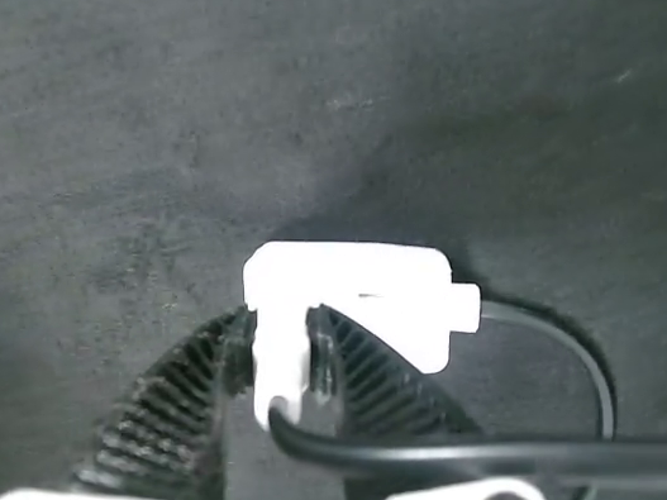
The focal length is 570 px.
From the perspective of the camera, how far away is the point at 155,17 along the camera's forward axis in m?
0.14

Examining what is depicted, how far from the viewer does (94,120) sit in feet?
0.51

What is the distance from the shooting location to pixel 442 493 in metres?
0.08

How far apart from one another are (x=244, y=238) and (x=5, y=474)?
130mm

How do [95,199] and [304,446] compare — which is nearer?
[304,446]

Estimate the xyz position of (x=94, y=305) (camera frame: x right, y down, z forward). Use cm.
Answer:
(-7.3, 1.7, 17.6)

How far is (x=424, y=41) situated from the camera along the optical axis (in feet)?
0.46

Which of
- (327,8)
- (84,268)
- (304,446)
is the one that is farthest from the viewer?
(84,268)

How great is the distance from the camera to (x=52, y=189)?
0.16 meters

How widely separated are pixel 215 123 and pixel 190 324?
6.3cm

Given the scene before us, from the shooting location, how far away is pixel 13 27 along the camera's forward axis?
14.6 centimetres

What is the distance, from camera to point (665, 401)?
0.566ft

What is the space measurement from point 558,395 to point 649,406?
0.087 ft

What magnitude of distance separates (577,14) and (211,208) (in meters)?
0.10

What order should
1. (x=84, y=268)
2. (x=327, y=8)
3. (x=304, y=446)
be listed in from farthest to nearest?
(x=84, y=268) → (x=327, y=8) → (x=304, y=446)

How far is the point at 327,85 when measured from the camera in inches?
5.75

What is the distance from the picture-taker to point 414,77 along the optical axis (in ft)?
0.47

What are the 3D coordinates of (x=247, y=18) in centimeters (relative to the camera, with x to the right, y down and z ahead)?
(-2.1, -5.7, 14.1)

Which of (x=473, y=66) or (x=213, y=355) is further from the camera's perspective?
(x=473, y=66)

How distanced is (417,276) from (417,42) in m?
0.06

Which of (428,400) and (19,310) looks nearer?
(428,400)

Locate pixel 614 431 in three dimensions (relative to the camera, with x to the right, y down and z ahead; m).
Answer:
(0.085, 0.055, 0.177)

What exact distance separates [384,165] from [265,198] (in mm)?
34
